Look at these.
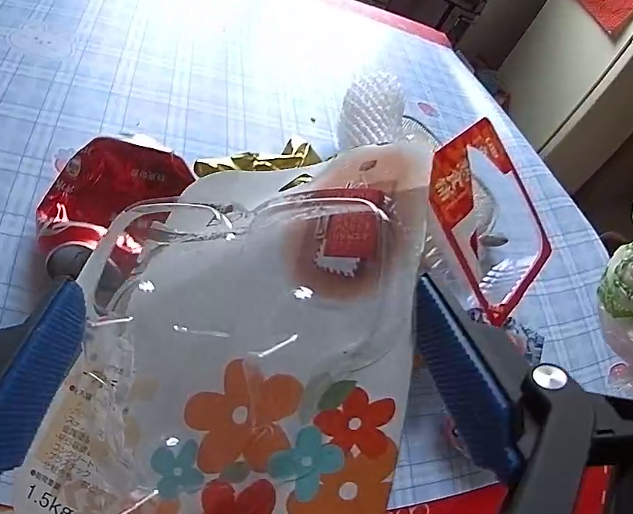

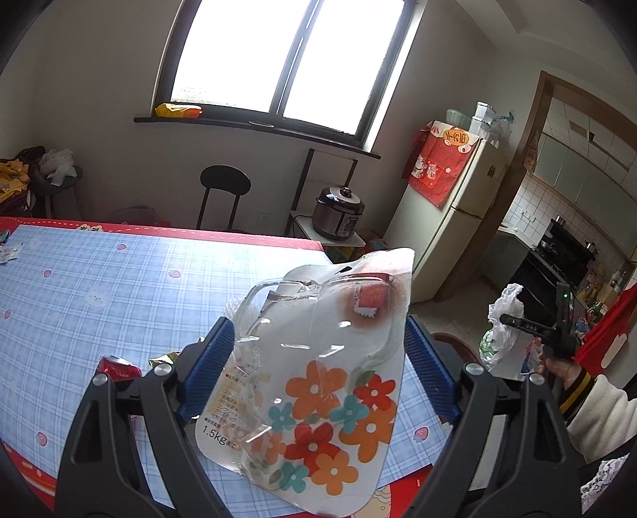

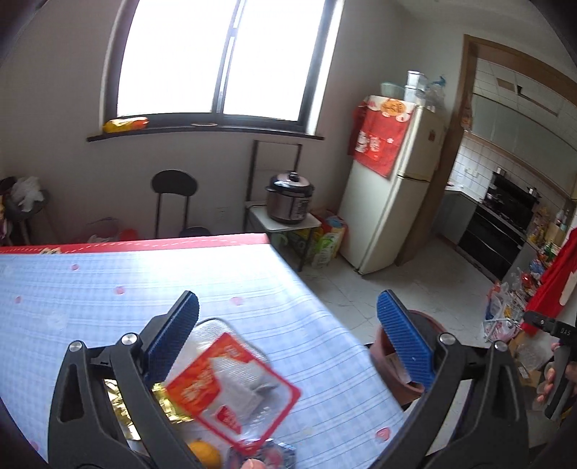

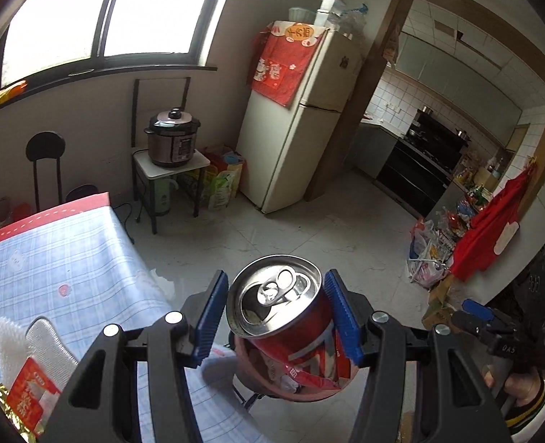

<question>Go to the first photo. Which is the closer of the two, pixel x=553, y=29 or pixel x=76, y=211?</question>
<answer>Pixel x=76, y=211</answer>
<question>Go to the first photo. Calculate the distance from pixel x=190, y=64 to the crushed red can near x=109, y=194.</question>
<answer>7.9 inches</answer>
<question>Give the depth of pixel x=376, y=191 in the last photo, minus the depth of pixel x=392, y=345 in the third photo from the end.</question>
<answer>102.3 inches</answer>
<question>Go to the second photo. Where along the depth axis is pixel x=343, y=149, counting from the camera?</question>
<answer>58.6 inches</answer>
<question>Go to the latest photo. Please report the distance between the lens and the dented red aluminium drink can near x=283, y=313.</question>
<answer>3.7 inches</answer>
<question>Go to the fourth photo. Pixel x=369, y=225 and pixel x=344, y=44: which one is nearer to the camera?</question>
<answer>Pixel x=344, y=44</answer>
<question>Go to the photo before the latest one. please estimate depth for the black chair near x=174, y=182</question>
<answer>35.3 inches</answer>
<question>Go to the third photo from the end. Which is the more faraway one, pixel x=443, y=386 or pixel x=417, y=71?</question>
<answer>Pixel x=417, y=71</answer>
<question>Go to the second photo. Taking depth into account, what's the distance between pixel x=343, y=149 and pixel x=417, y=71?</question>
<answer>33.3 inches</answer>
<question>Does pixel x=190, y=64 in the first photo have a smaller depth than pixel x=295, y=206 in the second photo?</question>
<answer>Yes</answer>
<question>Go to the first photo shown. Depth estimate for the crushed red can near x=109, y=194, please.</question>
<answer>10.5 inches</answer>
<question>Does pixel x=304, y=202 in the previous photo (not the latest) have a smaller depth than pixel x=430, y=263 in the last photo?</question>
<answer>Yes</answer>
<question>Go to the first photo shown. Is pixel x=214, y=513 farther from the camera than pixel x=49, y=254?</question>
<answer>No</answer>
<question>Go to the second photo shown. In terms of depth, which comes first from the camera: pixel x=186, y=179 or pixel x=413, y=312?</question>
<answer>Pixel x=186, y=179</answer>
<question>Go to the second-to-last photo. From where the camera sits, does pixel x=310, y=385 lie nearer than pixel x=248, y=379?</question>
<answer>No</answer>
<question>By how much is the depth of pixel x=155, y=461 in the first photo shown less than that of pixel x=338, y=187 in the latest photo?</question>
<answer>90.8 inches</answer>
